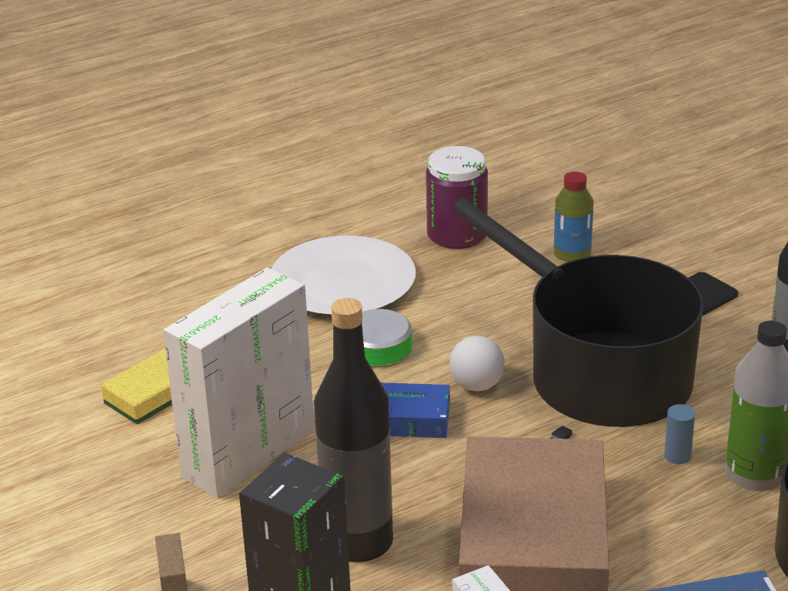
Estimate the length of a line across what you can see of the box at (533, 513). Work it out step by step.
Real size ≈ 14.9 cm
Edges: (462, 512), (605, 516)
Size in the image = √((605 − 462)² + (516 − 512)²) = 143 px
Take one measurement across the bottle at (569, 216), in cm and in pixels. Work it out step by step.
Real size ≈ 5.0 cm
Edges: (555, 216), (593, 217)
Size in the image = √((593 − 555)² + (217 − 216)²) = 38 px
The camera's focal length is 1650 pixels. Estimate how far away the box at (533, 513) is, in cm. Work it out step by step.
Depth = focal length × real size ÷ size in the image = 1650 × 14.9 ÷ 143 = 171.9 cm
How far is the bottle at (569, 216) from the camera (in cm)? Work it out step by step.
Depth = focal length × real size ÷ size in the image = 1650 × 5.0 ÷ 38 = 217.1 cm
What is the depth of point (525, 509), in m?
1.73
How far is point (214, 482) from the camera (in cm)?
183.7
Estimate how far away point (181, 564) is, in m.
1.66
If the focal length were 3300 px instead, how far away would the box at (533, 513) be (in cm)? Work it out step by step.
Depth = focal length × real size ÷ size in the image = 3300 × 14.9 ÷ 143 = 343.8 cm
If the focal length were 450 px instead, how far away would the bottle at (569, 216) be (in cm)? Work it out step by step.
Depth = focal length × real size ÷ size in the image = 450 × 5.0 ÷ 38 = 59.2 cm
